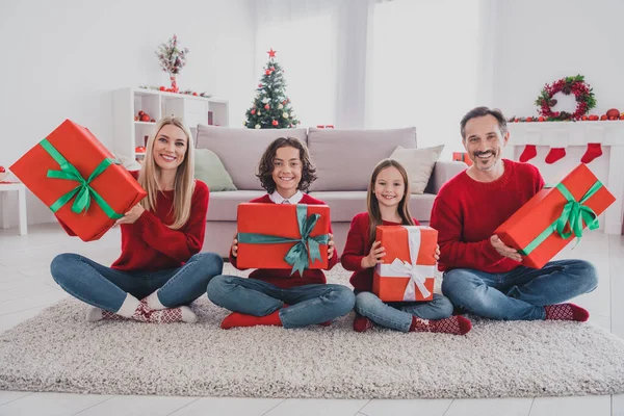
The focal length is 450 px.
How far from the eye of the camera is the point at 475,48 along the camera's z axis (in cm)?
476

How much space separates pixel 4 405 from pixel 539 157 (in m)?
4.59

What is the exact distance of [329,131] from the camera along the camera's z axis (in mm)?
3318

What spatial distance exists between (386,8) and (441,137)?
1.70 metres

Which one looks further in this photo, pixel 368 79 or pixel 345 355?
pixel 368 79

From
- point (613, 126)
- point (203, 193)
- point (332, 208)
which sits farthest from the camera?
point (613, 126)

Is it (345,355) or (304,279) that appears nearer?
(345,355)

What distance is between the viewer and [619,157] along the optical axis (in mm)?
3939

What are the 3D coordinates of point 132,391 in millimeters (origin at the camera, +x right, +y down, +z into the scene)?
(-480, 491, 1217)

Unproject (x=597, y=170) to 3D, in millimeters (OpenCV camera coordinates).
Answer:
(2618, -348, 4168)

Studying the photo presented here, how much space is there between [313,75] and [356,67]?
65 cm

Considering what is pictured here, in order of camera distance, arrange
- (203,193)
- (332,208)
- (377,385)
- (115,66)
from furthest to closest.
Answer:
(115,66) → (332,208) → (203,193) → (377,385)

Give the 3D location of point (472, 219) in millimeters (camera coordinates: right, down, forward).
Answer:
(633, 47, 1792)

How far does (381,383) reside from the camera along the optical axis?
1.23 metres

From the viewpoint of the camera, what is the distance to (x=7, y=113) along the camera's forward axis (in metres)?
4.00

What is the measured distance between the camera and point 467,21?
4797 millimetres

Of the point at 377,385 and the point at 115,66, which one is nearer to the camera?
the point at 377,385

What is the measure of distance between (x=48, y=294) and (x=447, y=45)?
4.46m

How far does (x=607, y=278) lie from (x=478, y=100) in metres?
2.73

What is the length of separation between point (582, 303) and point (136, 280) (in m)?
1.92

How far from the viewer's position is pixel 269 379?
1.25 metres

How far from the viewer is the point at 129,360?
1.36 m

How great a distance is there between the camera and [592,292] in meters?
2.19
